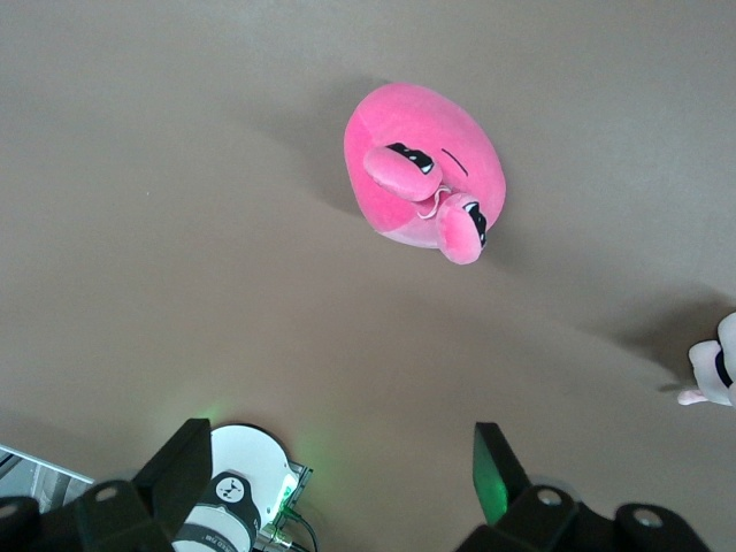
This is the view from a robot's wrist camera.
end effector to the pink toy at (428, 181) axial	18.9 centimeters.
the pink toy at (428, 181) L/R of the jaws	Right.
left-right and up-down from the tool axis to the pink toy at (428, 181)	5.4 centimeters to the right, 12.3 centimeters up.
